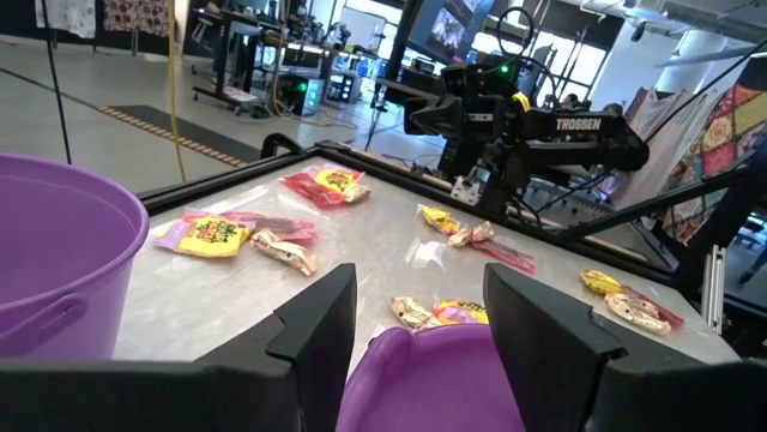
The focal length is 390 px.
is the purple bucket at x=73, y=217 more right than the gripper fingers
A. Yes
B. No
B
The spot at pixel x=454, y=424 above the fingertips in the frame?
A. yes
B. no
B
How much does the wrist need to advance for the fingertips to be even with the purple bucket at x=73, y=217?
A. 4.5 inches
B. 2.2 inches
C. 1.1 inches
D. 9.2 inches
A
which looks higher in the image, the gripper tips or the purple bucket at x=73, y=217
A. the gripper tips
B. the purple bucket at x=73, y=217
B
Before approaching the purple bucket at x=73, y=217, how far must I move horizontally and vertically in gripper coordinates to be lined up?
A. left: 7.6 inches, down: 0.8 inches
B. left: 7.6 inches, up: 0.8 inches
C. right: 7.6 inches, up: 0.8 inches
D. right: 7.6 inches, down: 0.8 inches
A
